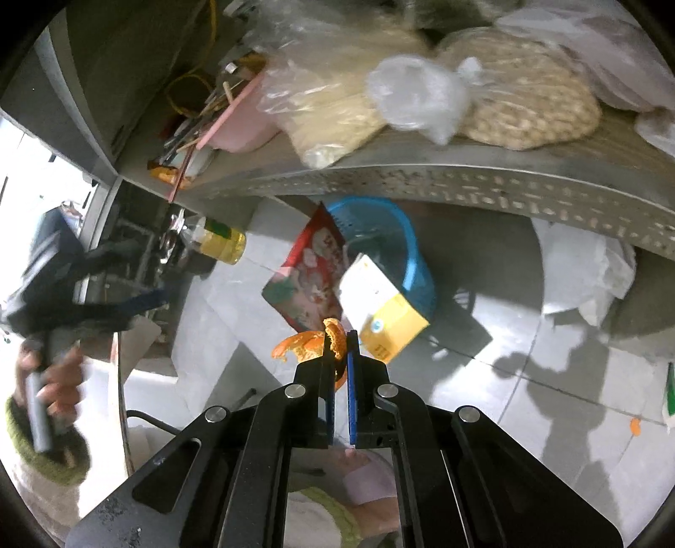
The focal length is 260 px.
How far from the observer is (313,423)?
0.225 feet

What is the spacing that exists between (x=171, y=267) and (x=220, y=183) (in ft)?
2.849

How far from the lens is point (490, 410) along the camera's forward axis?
36.8 centimetres

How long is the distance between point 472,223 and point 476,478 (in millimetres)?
526

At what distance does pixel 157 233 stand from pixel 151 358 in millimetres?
763

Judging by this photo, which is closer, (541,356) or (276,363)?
(541,356)

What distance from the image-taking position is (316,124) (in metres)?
0.212

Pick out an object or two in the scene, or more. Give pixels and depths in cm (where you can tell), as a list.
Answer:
- basket [405,236]
- pink bowl [241,127]: 31.4 cm
- red packet [314,274]
- white plastic bag [591,270]
- box [380,304]

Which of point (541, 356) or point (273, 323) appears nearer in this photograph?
point (541, 356)

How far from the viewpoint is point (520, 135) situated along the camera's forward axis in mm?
98

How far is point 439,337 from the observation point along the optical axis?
18.75 inches

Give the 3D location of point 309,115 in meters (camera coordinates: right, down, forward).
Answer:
(-0.034, -0.154, 0.210)

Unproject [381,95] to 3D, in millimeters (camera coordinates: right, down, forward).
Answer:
(19, -98, 114)

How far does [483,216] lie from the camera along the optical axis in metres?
0.473

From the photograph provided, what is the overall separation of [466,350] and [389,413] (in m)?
0.429

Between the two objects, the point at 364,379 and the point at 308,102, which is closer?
the point at 364,379

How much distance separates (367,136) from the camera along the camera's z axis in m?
0.195

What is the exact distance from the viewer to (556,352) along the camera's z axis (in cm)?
32.2
